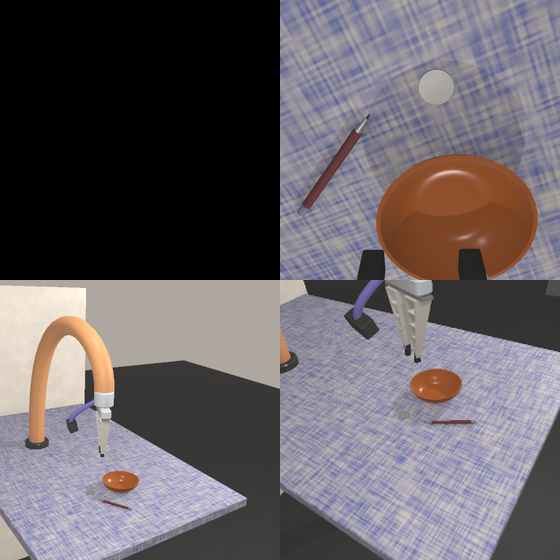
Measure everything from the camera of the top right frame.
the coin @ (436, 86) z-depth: 0.220m
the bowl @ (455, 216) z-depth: 0.261m
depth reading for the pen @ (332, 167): 0.240m
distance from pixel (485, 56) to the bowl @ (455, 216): 0.131m
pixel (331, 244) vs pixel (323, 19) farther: Pixel (331, 244)
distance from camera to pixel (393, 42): 0.210m
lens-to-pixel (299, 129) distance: 0.236m
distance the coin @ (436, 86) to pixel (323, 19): 0.087m
